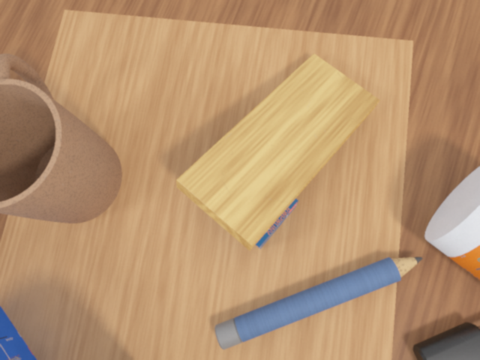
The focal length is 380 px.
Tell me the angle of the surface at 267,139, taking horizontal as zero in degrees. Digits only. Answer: 17
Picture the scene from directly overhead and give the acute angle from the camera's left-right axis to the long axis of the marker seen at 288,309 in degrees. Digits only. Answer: 21
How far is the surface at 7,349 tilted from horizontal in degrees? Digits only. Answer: 90
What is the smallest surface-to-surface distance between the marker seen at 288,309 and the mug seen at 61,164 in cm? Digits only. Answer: 11.7
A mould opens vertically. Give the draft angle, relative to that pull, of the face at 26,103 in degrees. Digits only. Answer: 0
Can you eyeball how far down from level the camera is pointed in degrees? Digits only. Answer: 77
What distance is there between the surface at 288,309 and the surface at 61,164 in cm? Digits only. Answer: 16.4
